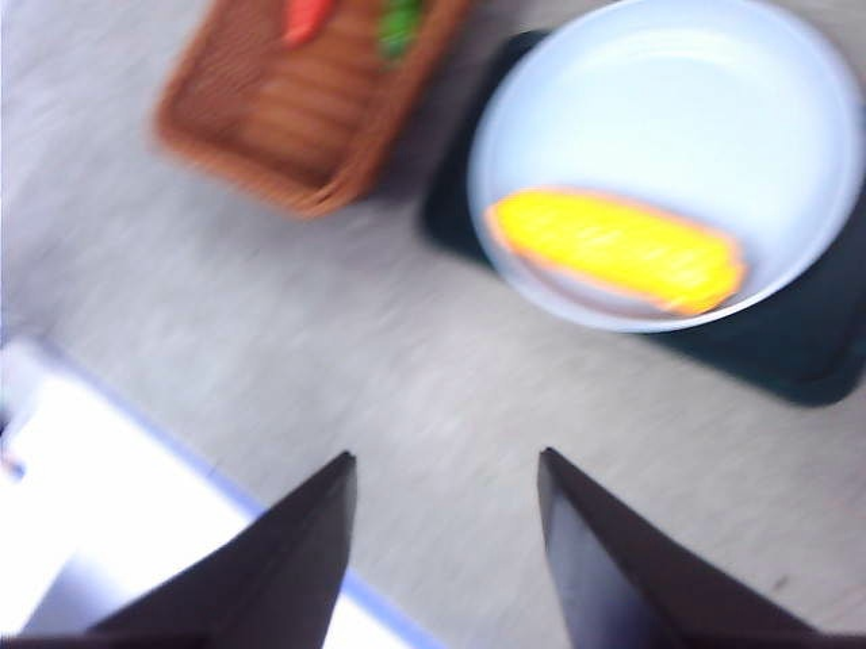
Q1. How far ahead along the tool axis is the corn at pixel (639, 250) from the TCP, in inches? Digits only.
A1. 7.7

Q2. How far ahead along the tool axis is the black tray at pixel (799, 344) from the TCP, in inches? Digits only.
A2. 7.0

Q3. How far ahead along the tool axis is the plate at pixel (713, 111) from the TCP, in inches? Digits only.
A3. 10.4

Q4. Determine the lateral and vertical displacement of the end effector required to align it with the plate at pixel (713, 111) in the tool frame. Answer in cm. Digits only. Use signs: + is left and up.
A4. -15.3, 5.8

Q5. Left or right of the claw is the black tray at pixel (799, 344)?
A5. right

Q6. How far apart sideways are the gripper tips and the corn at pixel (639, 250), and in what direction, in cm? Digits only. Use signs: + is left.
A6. -9.8

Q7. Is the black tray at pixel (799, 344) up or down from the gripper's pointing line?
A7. down

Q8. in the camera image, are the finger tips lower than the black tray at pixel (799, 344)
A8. yes

